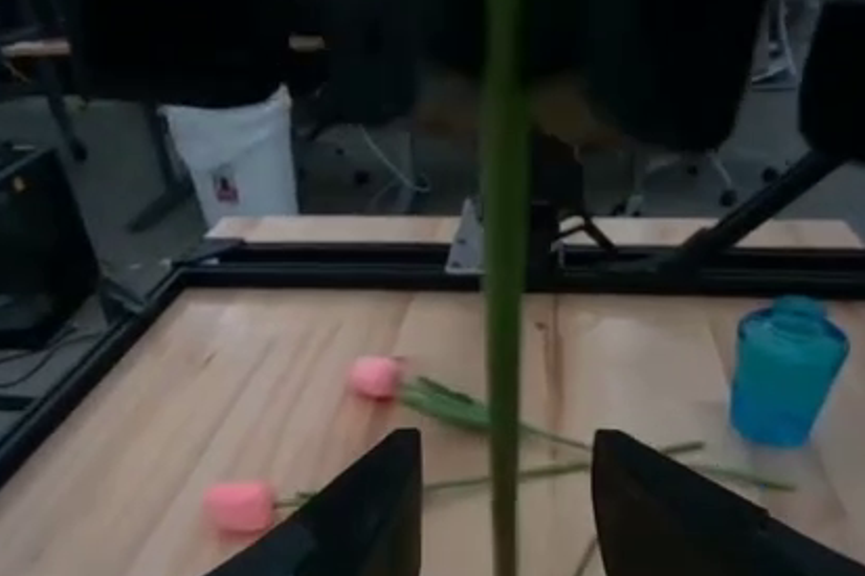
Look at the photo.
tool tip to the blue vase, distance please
38.9 cm.
